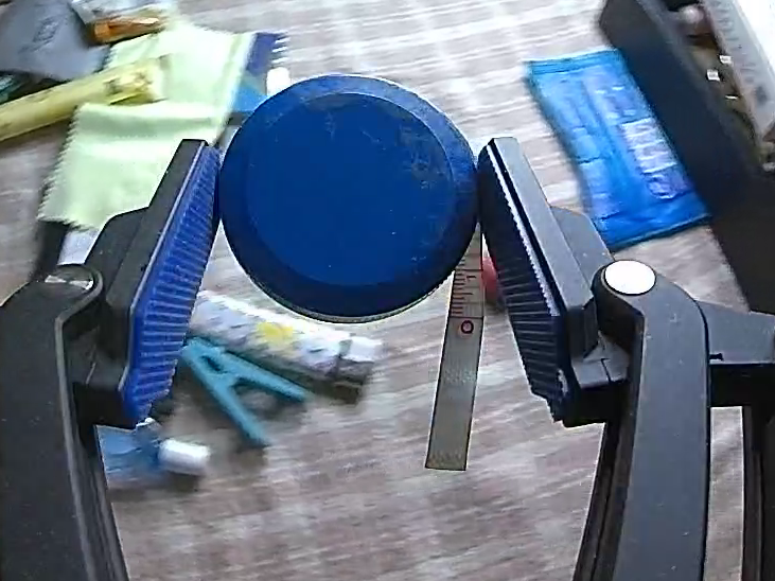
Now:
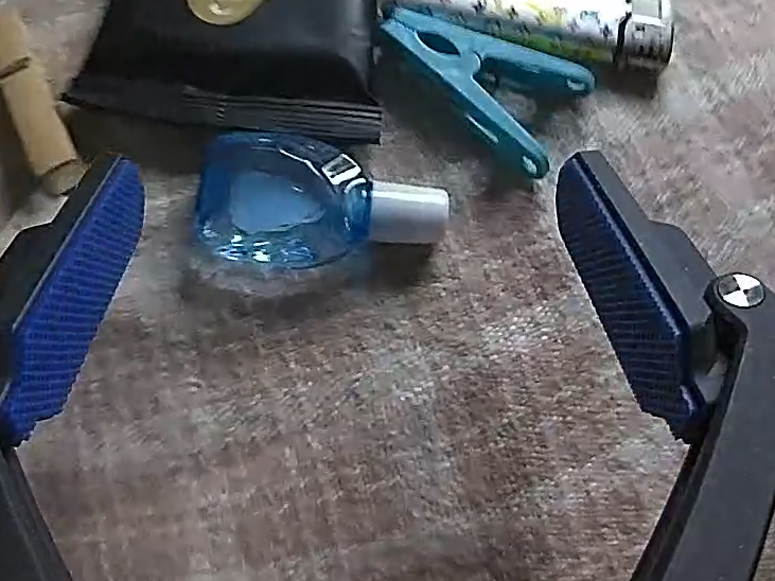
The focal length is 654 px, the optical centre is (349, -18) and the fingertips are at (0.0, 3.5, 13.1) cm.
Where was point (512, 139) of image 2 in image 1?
[248, 428]
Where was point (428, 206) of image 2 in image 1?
[194, 455]
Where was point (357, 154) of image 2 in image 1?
[160, 420]
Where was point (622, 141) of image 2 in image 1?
[327, 430]
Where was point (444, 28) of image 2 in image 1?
[217, 355]
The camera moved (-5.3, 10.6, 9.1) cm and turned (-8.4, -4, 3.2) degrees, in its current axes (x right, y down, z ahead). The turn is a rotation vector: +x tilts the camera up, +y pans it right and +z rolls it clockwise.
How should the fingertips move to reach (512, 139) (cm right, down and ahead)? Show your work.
In image 1: (248, 428)
Lens distortion: too large to triangulate
Depth by eye ≈ 14.2 cm
Right of the camera ≈ 3.7 cm
Down from the camera ≈ 3.6 cm
From the fingertips = (right, down, depth) - fingertips = (3.7, 3.6, 14.2) - (0.0, 3.5, 13.1) = (3.7, 0.1, 1.1) cm
Is that point where the fingertips would close? maybe
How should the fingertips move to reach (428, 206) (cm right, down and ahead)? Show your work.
In image 1: (194, 455)
Lens distortion: too large to triangulate
Depth by eye ≈ 13.4 cm
Right of the camera ≈ 1.7 cm
Down from the camera ≈ 4.8 cm
From the fingertips = (right, down, depth) - fingertips = (1.7, 4.8, 13.4) - (0.0, 3.5, 13.1) = (1.7, 1.3, 0.3) cm
Is that point where the fingertips would close? maybe
